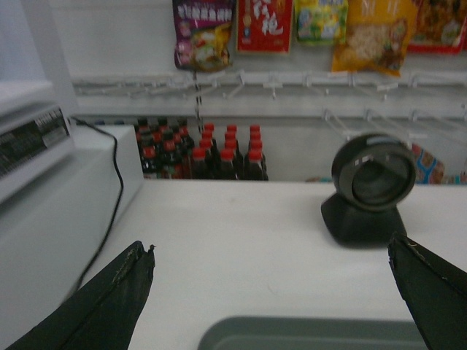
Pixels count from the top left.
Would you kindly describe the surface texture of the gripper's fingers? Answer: Fine parallel ridges
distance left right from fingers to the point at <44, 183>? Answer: 8.2 inches to the left
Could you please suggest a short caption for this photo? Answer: A shop counter with snacks and bottles
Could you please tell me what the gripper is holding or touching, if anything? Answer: The gripper isn't holding or touching anything.
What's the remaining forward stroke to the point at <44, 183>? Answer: about 7.4 inches
